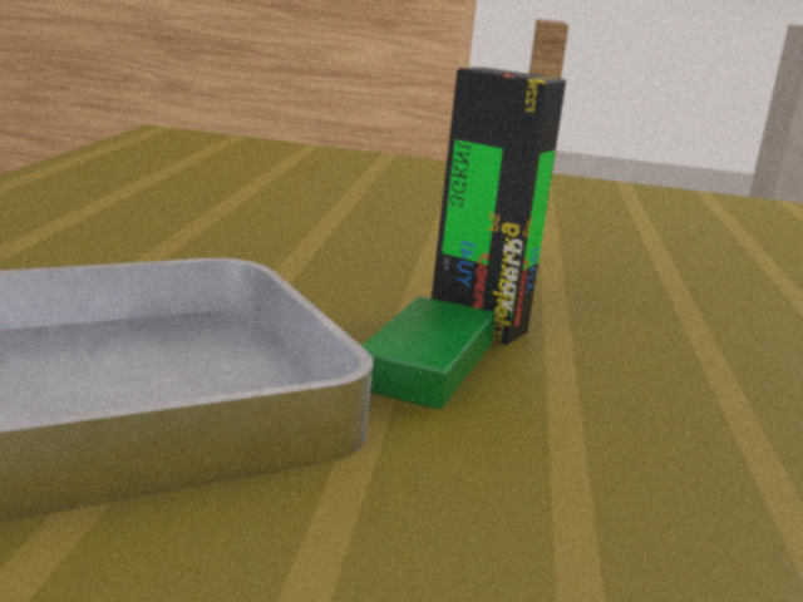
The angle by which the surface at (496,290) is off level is 90 deg.
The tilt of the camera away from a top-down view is 71 deg.
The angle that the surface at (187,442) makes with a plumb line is 0 deg.
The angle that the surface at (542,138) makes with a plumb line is 1 deg.
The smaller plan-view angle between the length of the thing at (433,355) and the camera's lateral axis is 70 deg.
